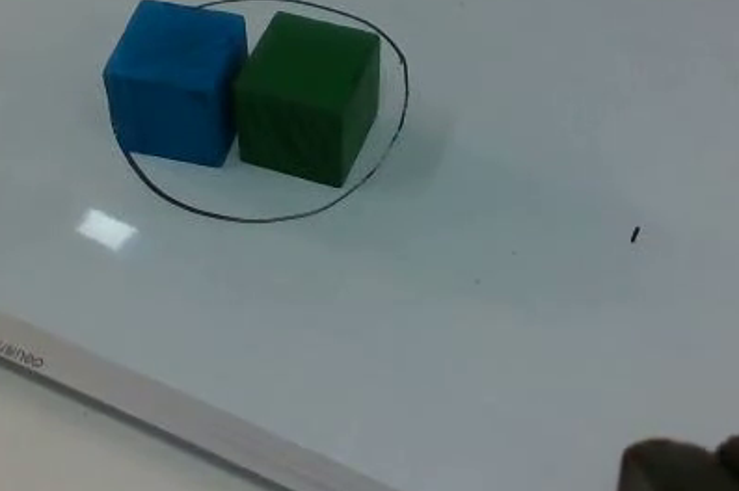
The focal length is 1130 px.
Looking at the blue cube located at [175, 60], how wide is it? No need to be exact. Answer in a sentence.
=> The width of the blue cube located at [175, 60] is 5 centimetres.
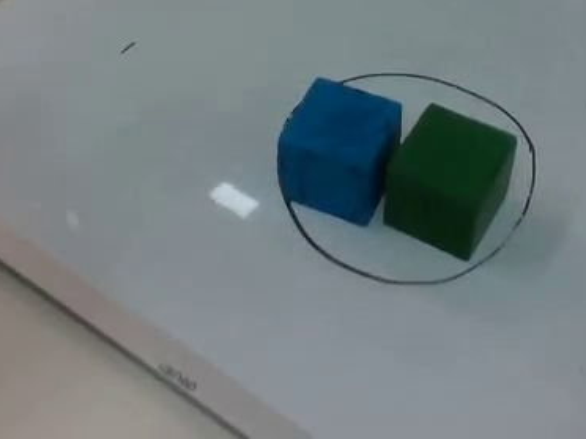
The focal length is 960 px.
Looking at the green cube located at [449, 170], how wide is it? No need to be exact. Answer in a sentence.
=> The width of the green cube located at [449, 170] is 6 centimetres.
